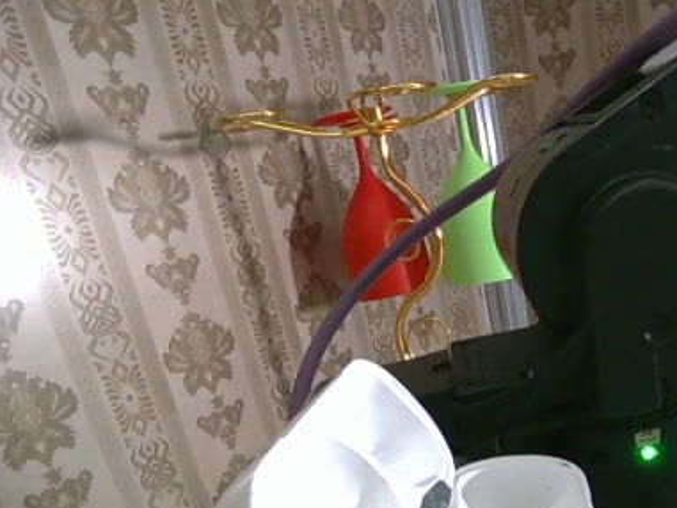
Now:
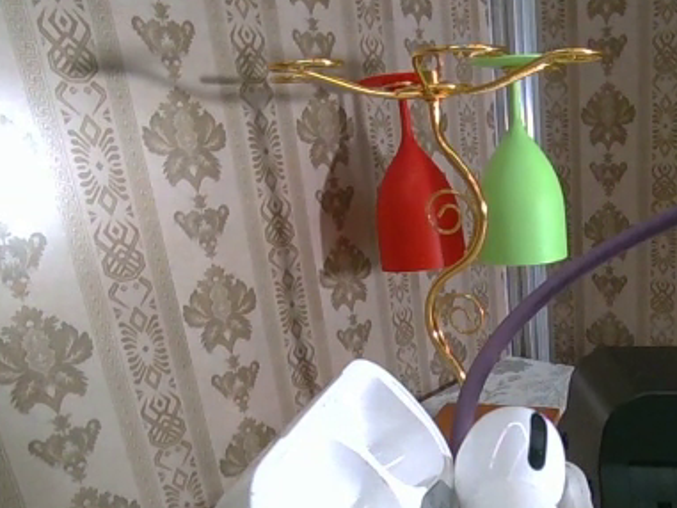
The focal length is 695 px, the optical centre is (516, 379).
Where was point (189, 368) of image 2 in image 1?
[174, 412]
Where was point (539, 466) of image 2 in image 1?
moved
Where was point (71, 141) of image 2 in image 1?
[39, 209]
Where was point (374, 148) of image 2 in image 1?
[337, 183]
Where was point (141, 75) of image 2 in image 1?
[101, 140]
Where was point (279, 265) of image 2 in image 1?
[254, 305]
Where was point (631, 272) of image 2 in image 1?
hidden
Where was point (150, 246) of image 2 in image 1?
[124, 300]
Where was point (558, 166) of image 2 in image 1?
hidden
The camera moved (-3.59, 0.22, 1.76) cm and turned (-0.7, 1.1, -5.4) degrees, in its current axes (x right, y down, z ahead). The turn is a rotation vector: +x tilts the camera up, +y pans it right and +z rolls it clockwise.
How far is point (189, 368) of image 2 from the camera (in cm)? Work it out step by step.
Same point in image 1: (174, 412)
Lens distortion: small
Corrected for the turn = (174, 412) rotated by (0.7, -1.1, 5.4) degrees = (156, 371)
Shift in x = 156 - 189 = -33 px
Pixels from centre = 156 - 516 = -360 px
Depth = (focal length · move right - pixels from centre · move ahead) / shift = (695 · (-3.59) - (-360) · 1.76) / (-33) = (-2495.05 - (-633.6)) / (-33) = -1861.45 / (-33) = 56.4 cm
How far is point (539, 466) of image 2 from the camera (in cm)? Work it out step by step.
Same point in image 1: it moved, so can't triangulate
Estimated depth ≈ 9.0 cm
